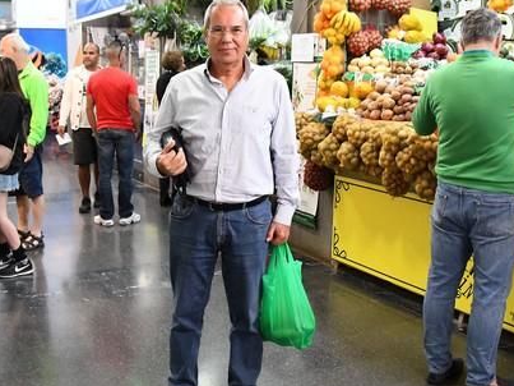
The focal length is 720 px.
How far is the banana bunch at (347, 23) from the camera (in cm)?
524.6
